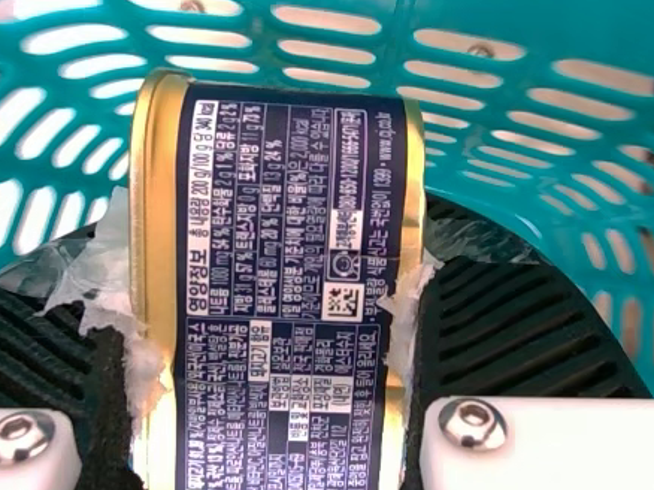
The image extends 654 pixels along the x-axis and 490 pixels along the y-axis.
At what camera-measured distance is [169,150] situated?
96 millimetres

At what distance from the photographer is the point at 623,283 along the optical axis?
0.22 meters

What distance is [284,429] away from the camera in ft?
0.35

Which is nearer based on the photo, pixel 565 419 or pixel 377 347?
pixel 565 419

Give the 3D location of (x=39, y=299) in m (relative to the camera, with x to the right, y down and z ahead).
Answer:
(-0.048, 0.009, 0.097)

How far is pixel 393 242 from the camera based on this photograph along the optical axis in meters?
0.10

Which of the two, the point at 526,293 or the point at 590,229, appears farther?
the point at 590,229

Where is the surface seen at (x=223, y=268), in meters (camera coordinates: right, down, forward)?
(-0.018, 0.004, 0.101)

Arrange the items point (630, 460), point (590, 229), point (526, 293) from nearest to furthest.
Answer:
point (630, 460)
point (526, 293)
point (590, 229)

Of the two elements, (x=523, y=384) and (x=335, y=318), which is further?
(x=335, y=318)

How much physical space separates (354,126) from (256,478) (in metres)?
0.07

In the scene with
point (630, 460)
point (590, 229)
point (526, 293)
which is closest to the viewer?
point (630, 460)

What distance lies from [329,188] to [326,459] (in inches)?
1.97

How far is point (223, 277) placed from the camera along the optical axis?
0.10 meters

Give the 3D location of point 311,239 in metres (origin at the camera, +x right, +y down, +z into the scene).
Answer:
(-0.003, -0.001, 0.101)

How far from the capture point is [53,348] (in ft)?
0.29

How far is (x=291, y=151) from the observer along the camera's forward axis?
9.9 cm

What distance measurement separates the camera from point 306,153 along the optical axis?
0.324 feet

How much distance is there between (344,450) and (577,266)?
16.8cm

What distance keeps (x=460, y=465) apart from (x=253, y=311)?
0.05m

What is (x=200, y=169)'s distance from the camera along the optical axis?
3.84 inches

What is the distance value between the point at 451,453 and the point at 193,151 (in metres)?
0.06

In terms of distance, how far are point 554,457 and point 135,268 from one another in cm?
6.9
